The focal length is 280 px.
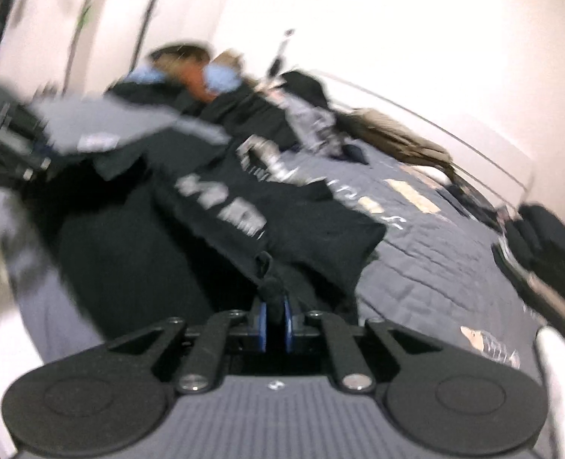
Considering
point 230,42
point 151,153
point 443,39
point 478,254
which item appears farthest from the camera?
point 230,42

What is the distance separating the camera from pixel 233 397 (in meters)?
0.05

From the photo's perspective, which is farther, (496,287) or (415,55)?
(415,55)

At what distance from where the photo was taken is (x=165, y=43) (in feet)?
5.90

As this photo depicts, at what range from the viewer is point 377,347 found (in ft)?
0.25

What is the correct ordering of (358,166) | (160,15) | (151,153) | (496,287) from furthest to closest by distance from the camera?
(160,15), (358,166), (496,287), (151,153)

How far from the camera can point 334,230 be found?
36.7 cm

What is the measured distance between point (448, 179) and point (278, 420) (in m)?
1.70

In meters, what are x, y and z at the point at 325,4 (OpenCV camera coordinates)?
(0.347, -1.733, 1.624)

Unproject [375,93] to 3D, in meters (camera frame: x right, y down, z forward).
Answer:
(0.636, -0.924, 1.675)

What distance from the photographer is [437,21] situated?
4.294 ft

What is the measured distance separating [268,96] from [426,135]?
128.5cm

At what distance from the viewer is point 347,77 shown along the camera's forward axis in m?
1.74

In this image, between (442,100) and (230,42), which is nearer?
(442,100)

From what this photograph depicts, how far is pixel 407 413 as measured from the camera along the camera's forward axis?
44mm

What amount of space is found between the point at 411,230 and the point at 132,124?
66.9cm

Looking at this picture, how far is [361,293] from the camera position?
0.32 metres

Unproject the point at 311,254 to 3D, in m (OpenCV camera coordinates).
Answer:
(0.032, 0.026, 0.302)

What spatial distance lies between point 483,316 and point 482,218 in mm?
957

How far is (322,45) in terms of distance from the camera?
5.760 ft

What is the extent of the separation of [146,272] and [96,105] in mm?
662

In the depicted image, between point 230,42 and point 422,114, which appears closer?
point 422,114

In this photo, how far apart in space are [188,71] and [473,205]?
1.36 m
